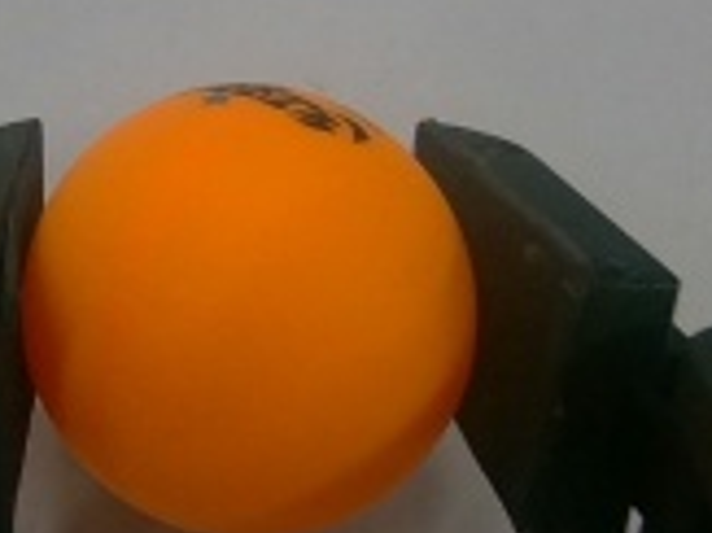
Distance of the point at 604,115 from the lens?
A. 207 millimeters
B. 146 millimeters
B. 146 millimeters
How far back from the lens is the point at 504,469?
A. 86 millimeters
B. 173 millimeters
A. 86 millimeters
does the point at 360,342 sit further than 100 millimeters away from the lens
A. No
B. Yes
A. No
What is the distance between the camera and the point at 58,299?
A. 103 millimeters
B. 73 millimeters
B. 73 millimeters
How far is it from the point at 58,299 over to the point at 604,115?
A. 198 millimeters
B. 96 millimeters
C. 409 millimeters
B. 96 millimeters
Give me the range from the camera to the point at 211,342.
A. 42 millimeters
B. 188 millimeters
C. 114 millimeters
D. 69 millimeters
D. 69 millimeters
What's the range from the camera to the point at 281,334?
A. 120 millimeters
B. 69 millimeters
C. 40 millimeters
B. 69 millimeters
